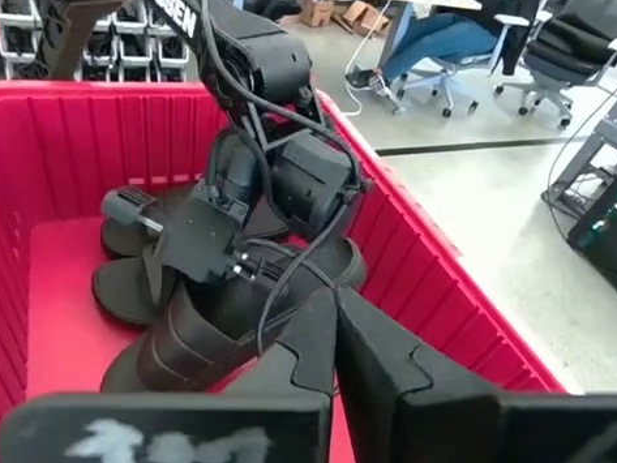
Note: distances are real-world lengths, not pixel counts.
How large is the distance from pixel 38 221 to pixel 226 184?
379mm

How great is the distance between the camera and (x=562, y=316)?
1981 mm

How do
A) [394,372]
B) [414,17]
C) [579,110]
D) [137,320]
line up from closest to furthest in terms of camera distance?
[394,372] → [137,320] → [414,17] → [579,110]

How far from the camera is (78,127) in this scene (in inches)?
20.13

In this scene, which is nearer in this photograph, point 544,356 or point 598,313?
point 544,356

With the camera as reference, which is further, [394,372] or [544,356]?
[544,356]

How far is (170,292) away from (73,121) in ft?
0.96

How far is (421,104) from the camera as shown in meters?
3.36

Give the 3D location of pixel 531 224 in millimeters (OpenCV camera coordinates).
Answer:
(1278, -37, 2475)

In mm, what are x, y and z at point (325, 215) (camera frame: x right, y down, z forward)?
(12, -12, 320)

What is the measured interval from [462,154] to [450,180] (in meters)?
0.39

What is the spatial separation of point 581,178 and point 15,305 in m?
3.07

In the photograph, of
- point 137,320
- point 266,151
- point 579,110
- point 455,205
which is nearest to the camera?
point 266,151

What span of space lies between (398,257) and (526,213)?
2.40 metres

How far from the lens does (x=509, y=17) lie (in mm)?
2927

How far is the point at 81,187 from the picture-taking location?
567mm

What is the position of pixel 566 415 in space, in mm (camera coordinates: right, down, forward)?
(21, 15, 35)

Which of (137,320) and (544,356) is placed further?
(137,320)

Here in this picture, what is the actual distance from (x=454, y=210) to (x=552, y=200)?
2.481 feet

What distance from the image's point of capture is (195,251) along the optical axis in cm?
32.2

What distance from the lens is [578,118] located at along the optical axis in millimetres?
3806

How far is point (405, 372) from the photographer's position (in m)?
0.06

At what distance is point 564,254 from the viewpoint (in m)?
2.33
